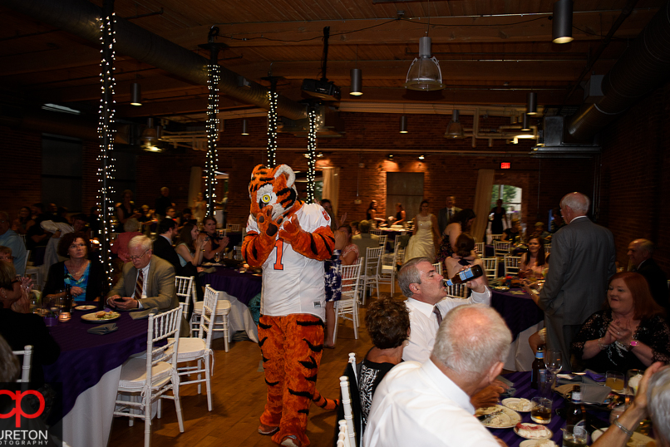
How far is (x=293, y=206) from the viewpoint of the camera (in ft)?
11.4

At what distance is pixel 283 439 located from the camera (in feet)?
11.1

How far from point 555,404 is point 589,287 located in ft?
6.48

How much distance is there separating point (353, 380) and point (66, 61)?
8.57 m

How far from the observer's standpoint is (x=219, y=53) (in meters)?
8.71

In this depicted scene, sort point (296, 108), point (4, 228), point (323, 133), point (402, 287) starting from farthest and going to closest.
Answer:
point (323, 133) > point (296, 108) > point (4, 228) > point (402, 287)

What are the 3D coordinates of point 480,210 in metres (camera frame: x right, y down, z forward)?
(4.21, -0.37, 14.02)

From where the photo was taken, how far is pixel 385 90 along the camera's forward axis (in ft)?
37.1

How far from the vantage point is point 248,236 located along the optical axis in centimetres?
357

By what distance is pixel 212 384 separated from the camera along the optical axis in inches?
181

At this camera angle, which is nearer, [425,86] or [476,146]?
[425,86]

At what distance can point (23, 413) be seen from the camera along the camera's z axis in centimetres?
186

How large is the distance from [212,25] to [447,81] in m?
5.10

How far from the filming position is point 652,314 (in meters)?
2.71

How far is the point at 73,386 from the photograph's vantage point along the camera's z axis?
283cm

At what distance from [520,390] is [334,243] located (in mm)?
1592

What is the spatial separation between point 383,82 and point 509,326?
776 centimetres

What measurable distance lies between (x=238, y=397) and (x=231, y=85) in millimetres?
5926

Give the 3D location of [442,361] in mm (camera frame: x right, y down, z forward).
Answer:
(322, 411, 1446)

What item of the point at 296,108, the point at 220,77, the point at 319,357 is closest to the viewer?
the point at 319,357

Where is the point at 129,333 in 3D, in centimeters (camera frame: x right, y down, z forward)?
(-134, 72, 317)

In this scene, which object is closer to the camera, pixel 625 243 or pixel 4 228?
pixel 4 228

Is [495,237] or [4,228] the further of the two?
[495,237]
